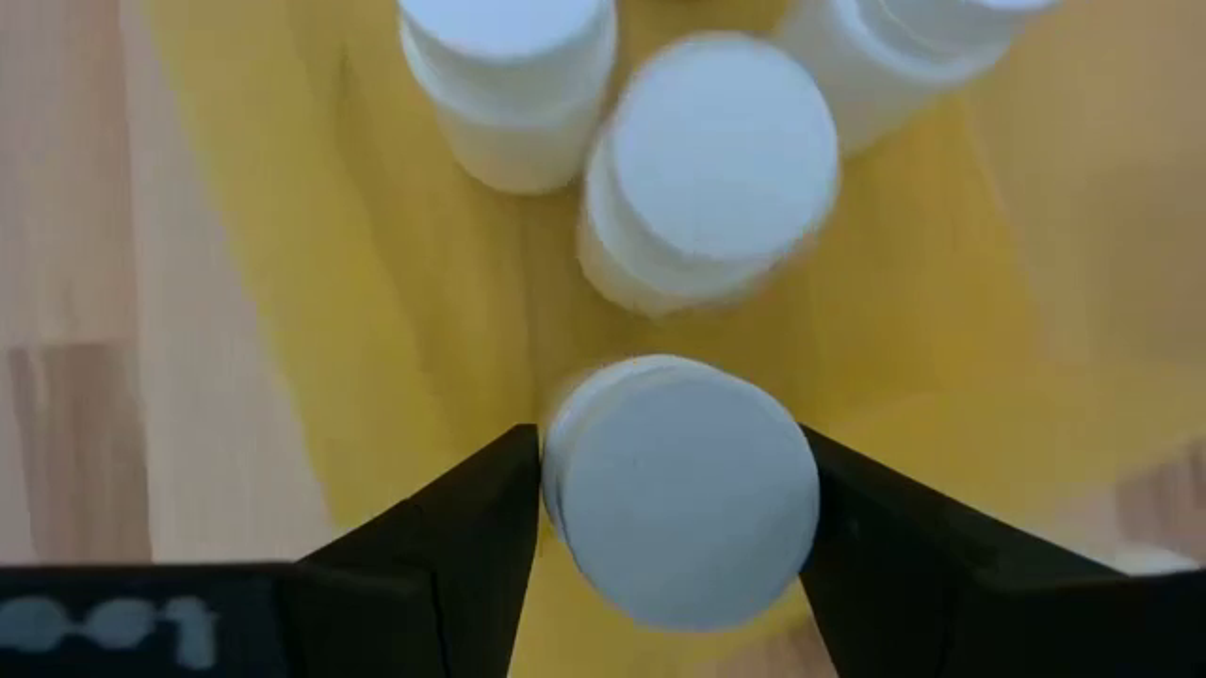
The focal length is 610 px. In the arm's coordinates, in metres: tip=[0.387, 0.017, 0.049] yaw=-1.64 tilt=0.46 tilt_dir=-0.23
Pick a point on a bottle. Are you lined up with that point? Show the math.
Bottle: at (509, 59)
Spot straight below the gripper: (664, 452)
Gap right in the picture ≈ -0.026 m
Gap up in the picture ≈ 0.060 m
Picture right, in the arm's axes = (cos(yaw), sin(yaw)) = (cos(-1.64), sin(-1.64)) = (-0.069, -0.998)
Picture up, in the arm's axes = (-sin(yaw), cos(yaw)) = (0.998, -0.069)
Move = gap right × picture right + gap up × picture up = -0.026 × (-0.069, -0.998) + 0.060 × (0.998, -0.069) = (0.062, 0.022) m
New position = tip + move = (0.387, 0.017) + (0.062, 0.022) = (0.449, 0.039) m
Distance to move = √(0.062² + 0.022²) = 0.066 m
Lined up (within 0.02 m)? 0.066 ≥ 0.02, so no
